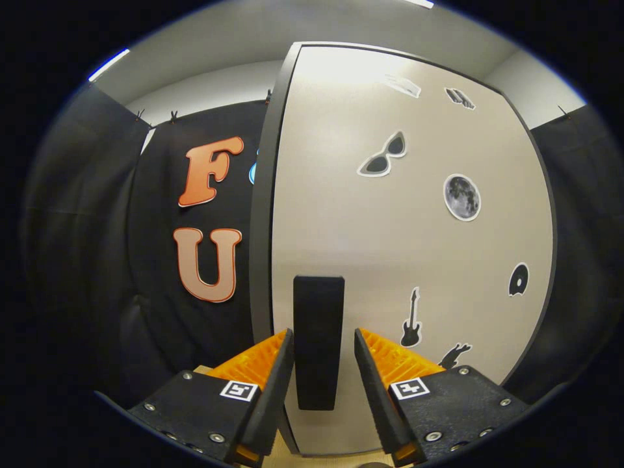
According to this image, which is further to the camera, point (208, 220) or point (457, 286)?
point (208, 220)

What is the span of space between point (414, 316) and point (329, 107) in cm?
22.0

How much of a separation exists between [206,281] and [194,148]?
24.85 inches

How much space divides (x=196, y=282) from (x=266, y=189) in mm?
654

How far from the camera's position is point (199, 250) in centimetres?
66.1

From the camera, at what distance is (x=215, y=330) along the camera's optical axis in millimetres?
627

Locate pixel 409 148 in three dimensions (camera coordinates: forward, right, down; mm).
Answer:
(157, 83, -86)

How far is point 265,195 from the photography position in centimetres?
16.0

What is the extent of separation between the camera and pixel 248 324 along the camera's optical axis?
614mm

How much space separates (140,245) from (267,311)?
2.739ft

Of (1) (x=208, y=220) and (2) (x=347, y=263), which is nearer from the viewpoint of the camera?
(2) (x=347, y=263)

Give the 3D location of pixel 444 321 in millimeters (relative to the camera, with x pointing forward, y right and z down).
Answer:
(143, 114, 86)

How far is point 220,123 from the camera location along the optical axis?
75.8cm

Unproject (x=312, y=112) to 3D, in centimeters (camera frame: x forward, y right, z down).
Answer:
(16.3, -0.1, -12.7)

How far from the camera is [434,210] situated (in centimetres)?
15.2

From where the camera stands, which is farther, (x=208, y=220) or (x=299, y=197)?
(x=208, y=220)

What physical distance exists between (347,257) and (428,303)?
0.081 meters

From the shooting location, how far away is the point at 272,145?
0.535 feet

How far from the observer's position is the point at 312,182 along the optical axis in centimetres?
15.8

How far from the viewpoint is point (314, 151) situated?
0.160 meters

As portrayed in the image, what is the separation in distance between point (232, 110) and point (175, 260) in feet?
2.562
